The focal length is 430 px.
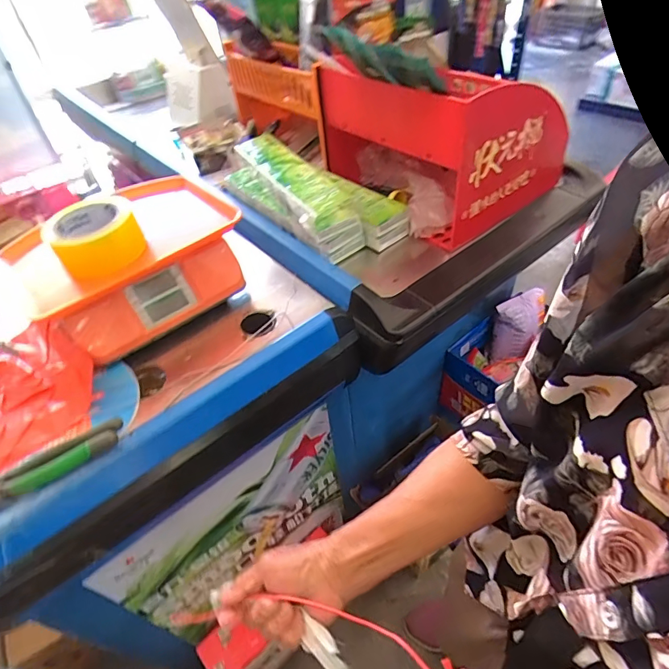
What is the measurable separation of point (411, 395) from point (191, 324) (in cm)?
53.3

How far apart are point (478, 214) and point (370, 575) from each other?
0.536 meters

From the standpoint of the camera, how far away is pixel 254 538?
32.87 inches

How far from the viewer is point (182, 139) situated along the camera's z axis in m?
1.001

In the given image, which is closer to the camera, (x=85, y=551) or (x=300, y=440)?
(x=85, y=551)

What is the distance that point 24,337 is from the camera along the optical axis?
661 millimetres

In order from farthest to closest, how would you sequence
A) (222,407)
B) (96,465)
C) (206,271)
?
(206,271) → (222,407) → (96,465)

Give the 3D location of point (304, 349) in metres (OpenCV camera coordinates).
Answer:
(-0.040, 0.019, 0.572)

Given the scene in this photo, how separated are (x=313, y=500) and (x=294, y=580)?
0.542m

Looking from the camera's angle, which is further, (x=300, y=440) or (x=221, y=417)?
(x=300, y=440)

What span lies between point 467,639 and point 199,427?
0.379 m

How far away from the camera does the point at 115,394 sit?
0.563m

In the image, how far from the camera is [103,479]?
46.7 cm

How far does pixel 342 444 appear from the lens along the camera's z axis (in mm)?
860

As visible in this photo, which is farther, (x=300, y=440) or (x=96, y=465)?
(x=300, y=440)

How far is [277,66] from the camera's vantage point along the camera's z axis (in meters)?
0.810

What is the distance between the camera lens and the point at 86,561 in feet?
1.612

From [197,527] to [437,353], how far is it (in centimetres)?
57.9

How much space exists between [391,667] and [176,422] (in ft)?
2.986

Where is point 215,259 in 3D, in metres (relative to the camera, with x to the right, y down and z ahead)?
(-0.174, -0.109, 0.634)

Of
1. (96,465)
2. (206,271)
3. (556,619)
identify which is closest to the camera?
(556,619)

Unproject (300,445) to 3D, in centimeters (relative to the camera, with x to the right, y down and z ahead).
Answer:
(-6.0, 19.5, 75.8)

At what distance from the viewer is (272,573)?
0.389m
